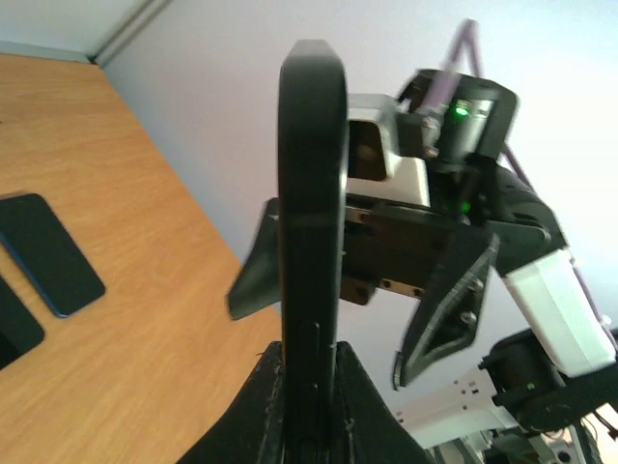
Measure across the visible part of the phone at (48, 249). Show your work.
Actual span ≈ 6.7 cm
Opposite edges: (21, 269), (68, 235)
Span in the image = √((68 - 21)² + (269 - 235)²) = 58 px
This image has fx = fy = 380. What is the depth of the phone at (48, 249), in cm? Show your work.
Distance = focal length · actual span / span in the image = 380 · 6.7 / 58 = 43.9 cm
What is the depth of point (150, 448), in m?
0.417
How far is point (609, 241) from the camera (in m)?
0.672
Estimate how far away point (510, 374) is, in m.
0.431
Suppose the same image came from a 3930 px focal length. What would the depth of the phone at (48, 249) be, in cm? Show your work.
Distance = focal length · actual span / span in the image = 3930 · 6.7 / 58 = 454.0 cm
